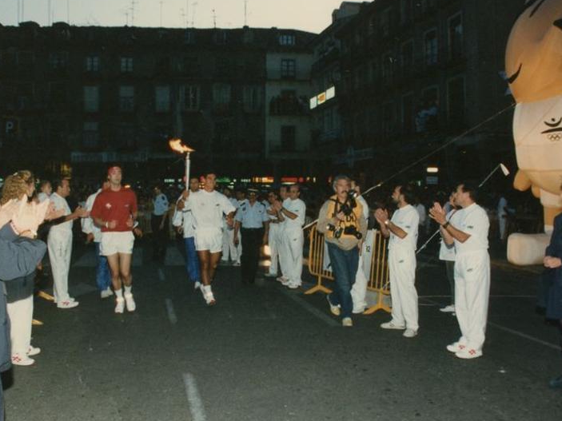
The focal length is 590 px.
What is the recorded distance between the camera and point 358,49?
4154 cm

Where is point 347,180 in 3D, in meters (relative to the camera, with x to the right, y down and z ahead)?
(0.95, -0.44, 8.67)

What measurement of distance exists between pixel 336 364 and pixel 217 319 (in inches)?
101

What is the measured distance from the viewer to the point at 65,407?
474 cm

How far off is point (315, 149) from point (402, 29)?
16.7 m

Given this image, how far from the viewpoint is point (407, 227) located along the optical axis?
7.80m

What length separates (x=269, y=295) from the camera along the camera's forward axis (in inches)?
408

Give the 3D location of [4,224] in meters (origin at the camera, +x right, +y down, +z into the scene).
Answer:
(-1.58, 0.08, 3.22)

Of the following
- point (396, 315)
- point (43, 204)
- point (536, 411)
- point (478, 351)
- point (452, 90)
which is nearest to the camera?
point (43, 204)

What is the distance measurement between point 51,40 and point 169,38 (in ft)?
31.2

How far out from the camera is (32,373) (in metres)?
5.66

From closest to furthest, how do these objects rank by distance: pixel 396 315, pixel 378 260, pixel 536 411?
pixel 536 411, pixel 396 315, pixel 378 260

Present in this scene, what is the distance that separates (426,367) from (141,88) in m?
45.3

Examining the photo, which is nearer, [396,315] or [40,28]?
[396,315]

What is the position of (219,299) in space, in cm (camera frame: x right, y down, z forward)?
(-106, 151, 989)

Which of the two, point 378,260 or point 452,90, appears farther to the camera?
point 452,90

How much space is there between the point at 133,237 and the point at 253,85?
4324 cm

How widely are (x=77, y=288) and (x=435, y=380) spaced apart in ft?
23.9

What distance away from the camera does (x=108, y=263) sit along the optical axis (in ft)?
29.1

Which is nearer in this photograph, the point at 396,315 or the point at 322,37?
the point at 396,315

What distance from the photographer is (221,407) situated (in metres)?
4.82

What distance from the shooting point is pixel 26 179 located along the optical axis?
5.41m

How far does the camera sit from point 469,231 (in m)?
6.80
